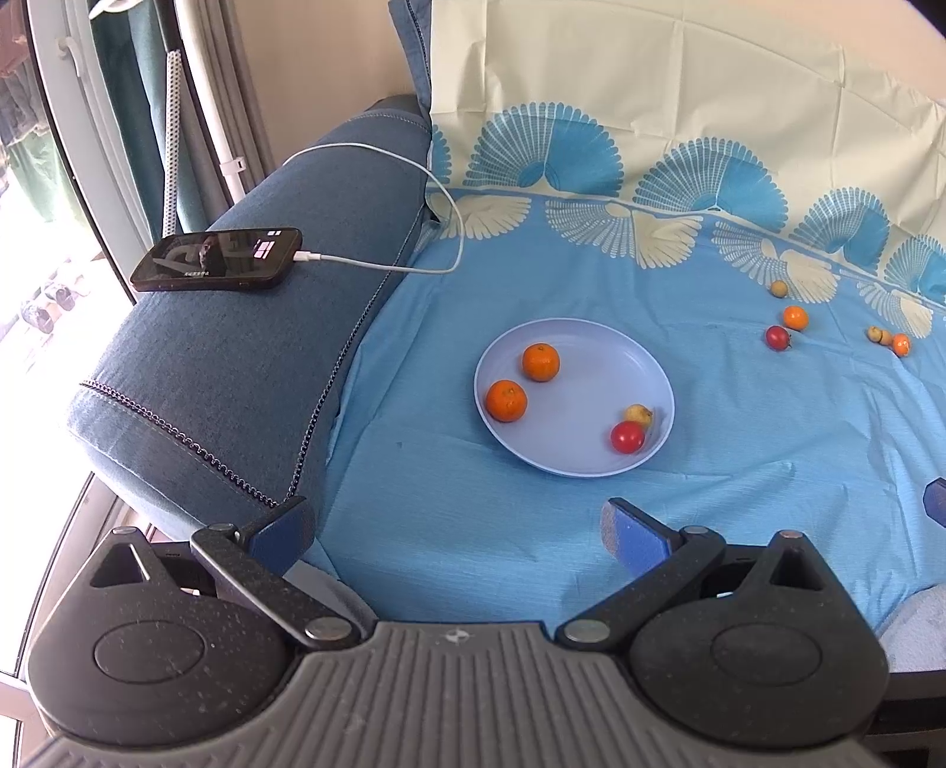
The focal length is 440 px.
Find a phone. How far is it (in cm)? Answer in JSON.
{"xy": [217, 259], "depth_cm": 32.1}
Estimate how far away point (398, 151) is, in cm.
54.8
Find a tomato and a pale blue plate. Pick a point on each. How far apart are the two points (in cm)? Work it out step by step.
Tomato: at (778, 337), depth ~ 44.4 cm
Pale blue plate: at (586, 367), depth ~ 44.2 cm
Offset across the image ~ 27.2 cm
Depth offset = 44.4 - 44.2 = 0.2 cm
Distance = sqrt(offset across the image**2 + depth offset**2) = sqrt(27.2**2 + 0.2**2) = 27.2 cm
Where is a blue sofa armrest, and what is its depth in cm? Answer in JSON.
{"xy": [237, 367], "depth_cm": 29.0}
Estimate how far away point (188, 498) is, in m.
0.240
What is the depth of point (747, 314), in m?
0.494
